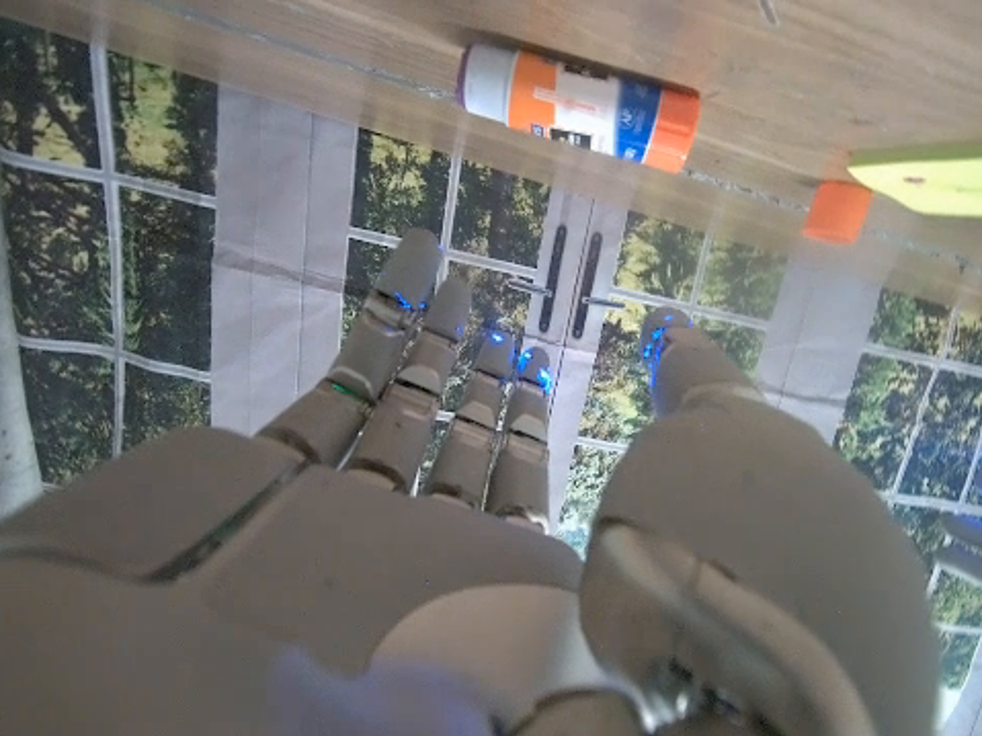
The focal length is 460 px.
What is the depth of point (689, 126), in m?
0.189
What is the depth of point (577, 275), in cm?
57.3
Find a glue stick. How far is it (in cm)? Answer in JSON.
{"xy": [622, 115], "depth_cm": 18.8}
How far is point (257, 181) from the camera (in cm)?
51.8
